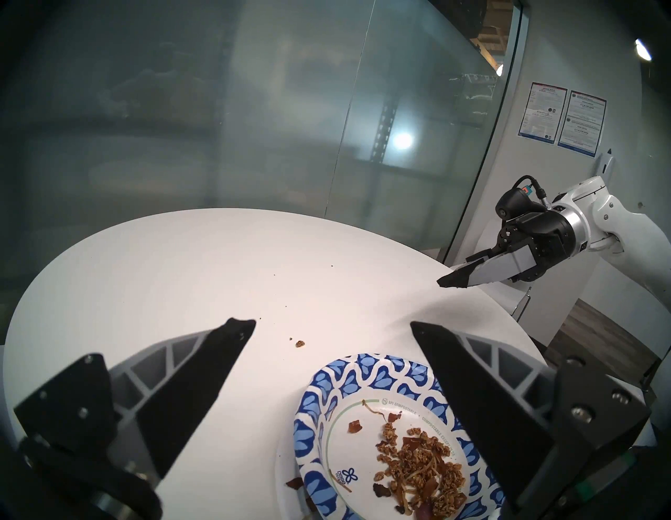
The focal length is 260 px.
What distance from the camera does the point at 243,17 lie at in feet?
2.007

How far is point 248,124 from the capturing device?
0.790 metres

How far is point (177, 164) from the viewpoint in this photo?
0.719m

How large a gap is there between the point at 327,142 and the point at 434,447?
1006 mm

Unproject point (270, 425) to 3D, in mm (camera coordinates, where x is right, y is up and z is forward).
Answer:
(-58, -155, 222)

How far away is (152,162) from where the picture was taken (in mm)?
673

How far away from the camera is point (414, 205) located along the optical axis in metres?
1.526

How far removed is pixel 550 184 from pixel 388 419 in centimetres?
203.2

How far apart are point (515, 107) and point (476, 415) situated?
7.416 feet

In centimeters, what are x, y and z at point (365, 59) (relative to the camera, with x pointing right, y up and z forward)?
(12.4, 76.7, 89.7)

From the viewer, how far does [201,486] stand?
0.156 metres

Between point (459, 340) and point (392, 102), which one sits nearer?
point (459, 340)

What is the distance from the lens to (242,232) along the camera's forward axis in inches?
24.31

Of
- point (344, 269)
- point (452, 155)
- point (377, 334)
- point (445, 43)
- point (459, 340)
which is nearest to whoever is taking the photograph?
point (459, 340)

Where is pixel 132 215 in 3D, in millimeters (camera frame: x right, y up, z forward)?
(-613, 130, 703)

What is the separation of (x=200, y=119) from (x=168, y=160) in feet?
0.502

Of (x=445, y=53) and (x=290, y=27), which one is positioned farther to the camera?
(x=445, y=53)

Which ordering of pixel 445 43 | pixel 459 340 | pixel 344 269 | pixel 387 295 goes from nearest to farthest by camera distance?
pixel 459 340 < pixel 387 295 < pixel 344 269 < pixel 445 43

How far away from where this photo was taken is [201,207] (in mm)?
826

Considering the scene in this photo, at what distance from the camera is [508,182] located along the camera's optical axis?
5.672 ft

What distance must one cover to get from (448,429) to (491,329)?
312 millimetres

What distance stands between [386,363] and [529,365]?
215 mm
